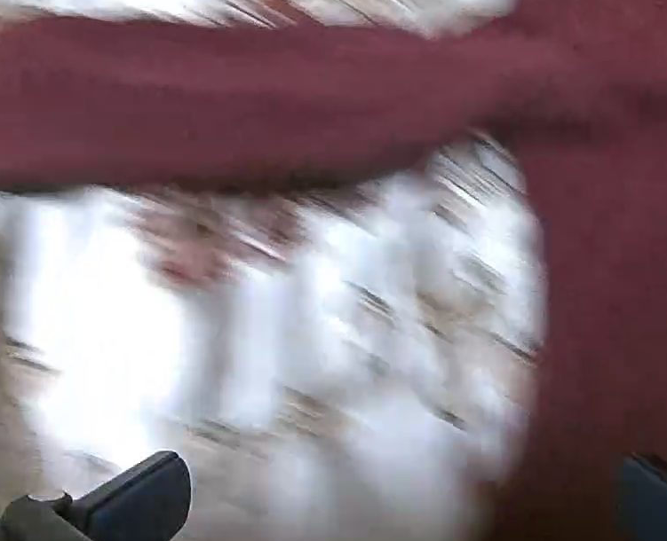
Between pixel (43, 360) and pixel (15, 93), which is nearer the lens?
pixel (43, 360)
Distance from pixel (365, 64) to pixel (43, 360), in cm? No need to be exact.
22
Less than 63 cm between the lens and pixel (377, 362)? (Y/N)
Y
I want to know how far pixel (401, 211) is from the camera. Give it in cm. No need to be exact.
32
Along the viewing direction, how far away is pixel (365, 64), in cm? No need to be exact.
34
Does the gap between the lens and pixel (546, 214) exceed 39 cm? (Y/N)
N
